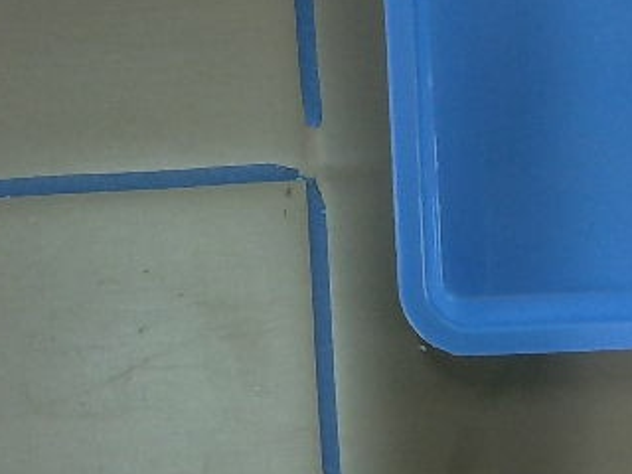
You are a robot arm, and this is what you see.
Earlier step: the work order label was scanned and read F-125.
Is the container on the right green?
No, it's blue.
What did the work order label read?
The work order label read F-125.
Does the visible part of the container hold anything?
No, that part looks empty.
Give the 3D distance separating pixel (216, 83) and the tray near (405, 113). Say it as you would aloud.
eleven centimetres
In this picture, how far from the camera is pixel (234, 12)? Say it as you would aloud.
fifty centimetres
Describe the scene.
A dull greyish surface is seen from above, marked with strips of blue that look like tape. Part of a blue plastic container with a rounded corner sits on the right. A few small dark marks are on the surface.
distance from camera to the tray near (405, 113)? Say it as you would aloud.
forty-six centimetres
